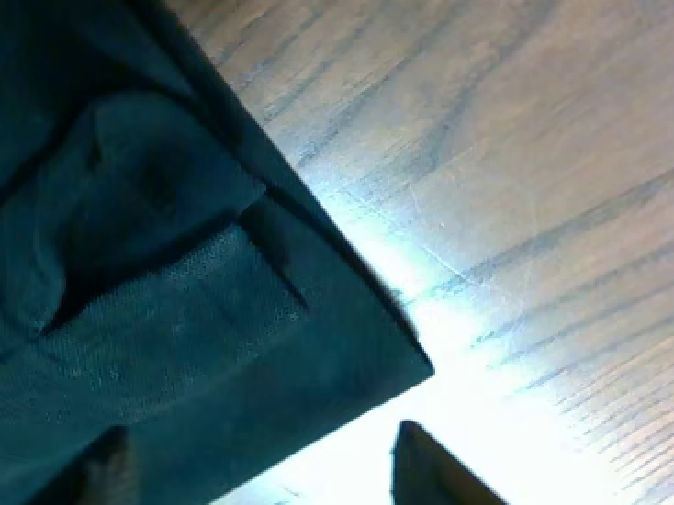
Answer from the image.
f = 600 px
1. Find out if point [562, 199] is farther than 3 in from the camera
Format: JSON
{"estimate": true}
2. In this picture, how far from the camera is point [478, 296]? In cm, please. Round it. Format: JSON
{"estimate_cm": 18}
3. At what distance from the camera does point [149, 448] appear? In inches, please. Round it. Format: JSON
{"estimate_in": 7}
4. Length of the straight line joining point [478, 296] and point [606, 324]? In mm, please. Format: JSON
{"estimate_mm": 46}
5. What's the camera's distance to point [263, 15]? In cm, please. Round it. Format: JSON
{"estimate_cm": 13}
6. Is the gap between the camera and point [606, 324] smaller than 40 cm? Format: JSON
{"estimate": true}
